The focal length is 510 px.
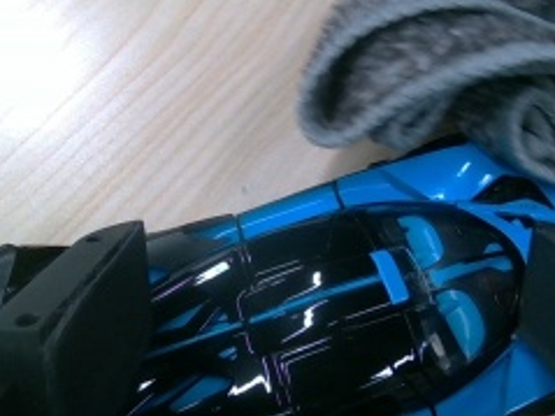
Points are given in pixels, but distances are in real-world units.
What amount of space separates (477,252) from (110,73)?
0.14 metres

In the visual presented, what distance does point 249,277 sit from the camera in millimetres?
101

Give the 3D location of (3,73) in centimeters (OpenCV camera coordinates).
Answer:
(-9.7, -4.8, 18.2)

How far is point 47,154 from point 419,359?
129 millimetres

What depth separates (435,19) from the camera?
0.11 m

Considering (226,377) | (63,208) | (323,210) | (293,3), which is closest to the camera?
(226,377)

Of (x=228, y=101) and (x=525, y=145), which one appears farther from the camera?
(x=228, y=101)

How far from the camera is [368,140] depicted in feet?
0.52

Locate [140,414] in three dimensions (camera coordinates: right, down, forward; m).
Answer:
(-0.025, 0.038, 0.093)

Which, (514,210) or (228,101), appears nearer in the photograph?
(514,210)

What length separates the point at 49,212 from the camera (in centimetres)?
15.1

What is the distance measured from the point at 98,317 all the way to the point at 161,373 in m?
0.03

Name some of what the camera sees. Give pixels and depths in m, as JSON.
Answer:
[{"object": "cloth", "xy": [493, 70], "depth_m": 0.099}]

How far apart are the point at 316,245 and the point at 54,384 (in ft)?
0.19

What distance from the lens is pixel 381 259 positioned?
0.10m

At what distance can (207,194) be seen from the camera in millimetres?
151

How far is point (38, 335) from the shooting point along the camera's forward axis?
0.06m

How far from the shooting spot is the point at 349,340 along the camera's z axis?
93mm
